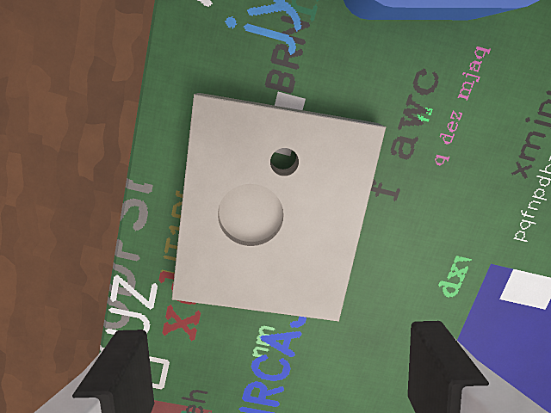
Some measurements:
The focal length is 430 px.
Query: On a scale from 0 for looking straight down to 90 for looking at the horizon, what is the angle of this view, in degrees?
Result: ~18 degrees.
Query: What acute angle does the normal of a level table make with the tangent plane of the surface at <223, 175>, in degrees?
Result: ~90 degrees.
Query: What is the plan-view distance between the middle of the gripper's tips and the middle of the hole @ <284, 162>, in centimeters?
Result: ~3.1cm.
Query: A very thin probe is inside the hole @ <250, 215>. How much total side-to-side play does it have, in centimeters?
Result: ~3.6cm.
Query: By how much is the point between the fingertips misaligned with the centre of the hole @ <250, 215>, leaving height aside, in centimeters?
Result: ~1.1cm.
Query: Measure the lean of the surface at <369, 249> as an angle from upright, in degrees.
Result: ~90 degrees.
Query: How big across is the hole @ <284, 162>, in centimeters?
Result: ~1.5cm.
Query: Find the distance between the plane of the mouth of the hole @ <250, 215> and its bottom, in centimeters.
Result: ~0.6cm.
